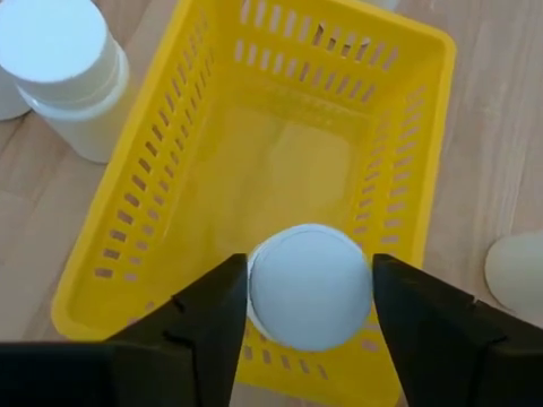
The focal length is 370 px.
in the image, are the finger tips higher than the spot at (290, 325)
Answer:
yes
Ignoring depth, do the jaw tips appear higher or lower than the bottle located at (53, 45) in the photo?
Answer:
lower
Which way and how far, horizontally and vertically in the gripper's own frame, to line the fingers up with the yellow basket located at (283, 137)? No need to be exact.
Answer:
left 1 cm and up 2 cm
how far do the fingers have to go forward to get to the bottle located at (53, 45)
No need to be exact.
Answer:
~3 cm
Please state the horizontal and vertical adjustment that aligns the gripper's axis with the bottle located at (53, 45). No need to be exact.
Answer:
left 8 cm and up 6 cm
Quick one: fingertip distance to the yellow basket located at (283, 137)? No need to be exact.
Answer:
~10 cm
